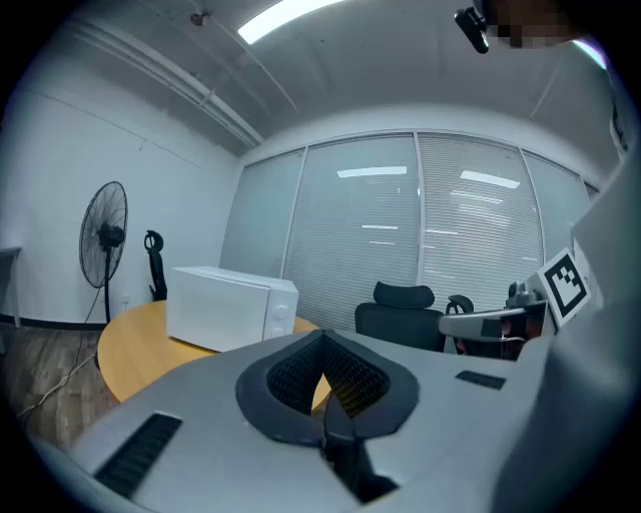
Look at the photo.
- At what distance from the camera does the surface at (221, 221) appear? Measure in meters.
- 1.848 m from the camera.
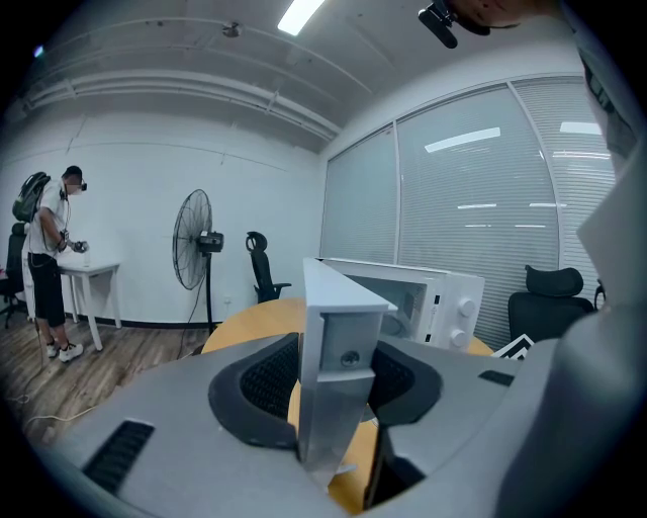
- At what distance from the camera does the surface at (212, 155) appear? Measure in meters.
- 1.403 m from the camera.
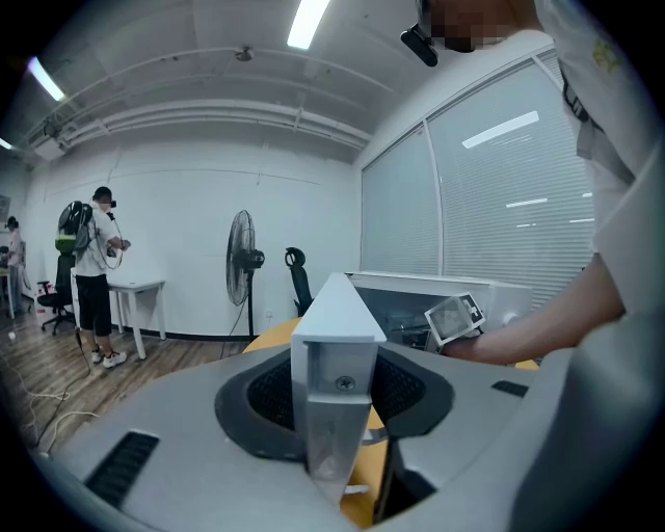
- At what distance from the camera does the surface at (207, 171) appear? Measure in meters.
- 1.507 m from the camera.
